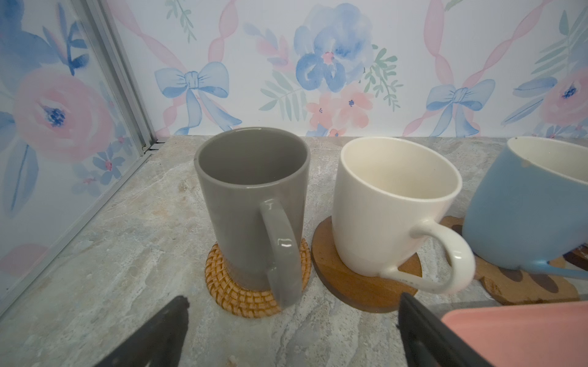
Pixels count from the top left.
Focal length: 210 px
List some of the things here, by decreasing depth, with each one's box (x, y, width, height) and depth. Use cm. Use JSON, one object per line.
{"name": "round wooden coaster", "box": [311, 217, 111, 96], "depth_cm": 17.9}
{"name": "brown cork coaster", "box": [205, 239, 106, 79], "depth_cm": 17.7}
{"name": "gray mug", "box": [194, 128, 116, 181], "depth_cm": 11.9}
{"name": "white mug", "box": [332, 137, 143, 157], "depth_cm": 11.7}

